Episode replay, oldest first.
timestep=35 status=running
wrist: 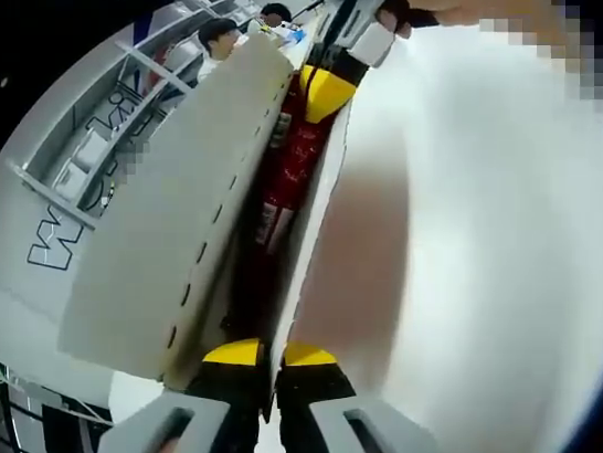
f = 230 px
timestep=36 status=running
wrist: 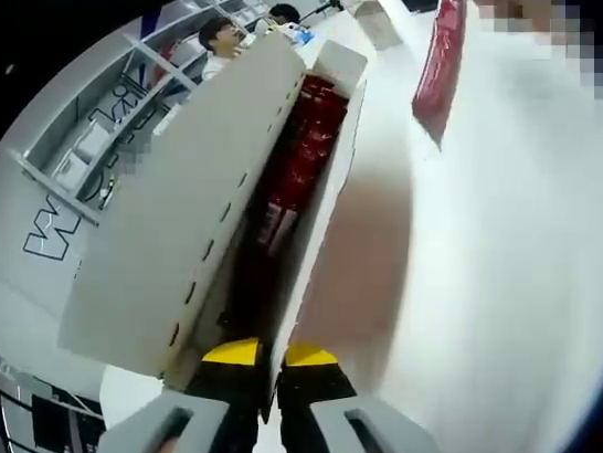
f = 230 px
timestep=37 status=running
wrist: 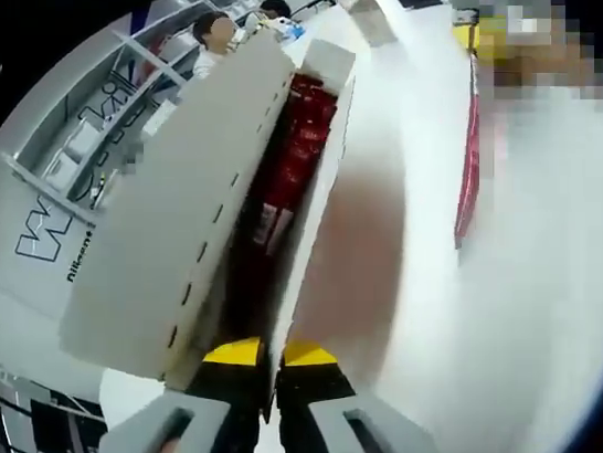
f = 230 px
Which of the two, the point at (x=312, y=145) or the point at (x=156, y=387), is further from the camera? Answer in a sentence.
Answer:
The point at (x=156, y=387), it's more distant.
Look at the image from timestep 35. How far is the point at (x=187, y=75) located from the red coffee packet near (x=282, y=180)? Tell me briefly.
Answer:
Close to 3.081 metres.
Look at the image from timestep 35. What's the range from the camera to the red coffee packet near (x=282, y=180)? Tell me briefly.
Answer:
Approximately 0.157 metres.
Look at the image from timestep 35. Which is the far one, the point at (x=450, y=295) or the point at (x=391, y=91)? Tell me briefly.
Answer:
The point at (x=391, y=91), I'd say.
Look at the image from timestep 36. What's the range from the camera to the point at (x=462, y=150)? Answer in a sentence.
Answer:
The camera is 0.171 metres from the point at (x=462, y=150).
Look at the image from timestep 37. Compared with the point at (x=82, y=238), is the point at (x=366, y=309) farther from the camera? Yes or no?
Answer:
no
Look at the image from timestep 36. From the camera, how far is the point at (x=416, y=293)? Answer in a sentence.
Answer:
It's 0.144 metres away.
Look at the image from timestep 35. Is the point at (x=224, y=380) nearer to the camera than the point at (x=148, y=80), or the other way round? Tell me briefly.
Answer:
Going with the point at (x=224, y=380).
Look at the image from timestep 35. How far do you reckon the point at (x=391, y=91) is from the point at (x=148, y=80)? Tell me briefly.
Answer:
~2.889 metres
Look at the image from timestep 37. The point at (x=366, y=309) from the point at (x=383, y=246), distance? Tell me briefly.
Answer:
~0.051 metres
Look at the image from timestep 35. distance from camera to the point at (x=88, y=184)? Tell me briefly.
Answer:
About 1.132 metres from the camera.
